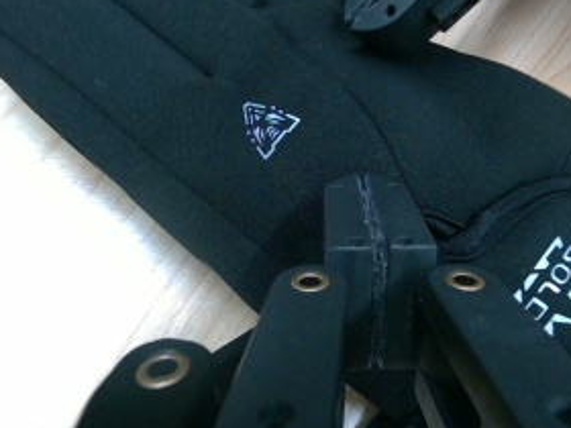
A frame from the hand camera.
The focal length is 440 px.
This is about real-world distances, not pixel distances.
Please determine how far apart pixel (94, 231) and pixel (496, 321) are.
Approx. 9.8 cm.

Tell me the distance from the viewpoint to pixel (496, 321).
Approx. 5.9 cm.

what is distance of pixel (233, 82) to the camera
Approx. 10.7 cm.

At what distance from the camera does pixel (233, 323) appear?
Approx. 11.2 cm.

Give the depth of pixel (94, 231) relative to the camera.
Approx. 11.8 cm.

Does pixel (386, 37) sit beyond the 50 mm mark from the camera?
Yes.

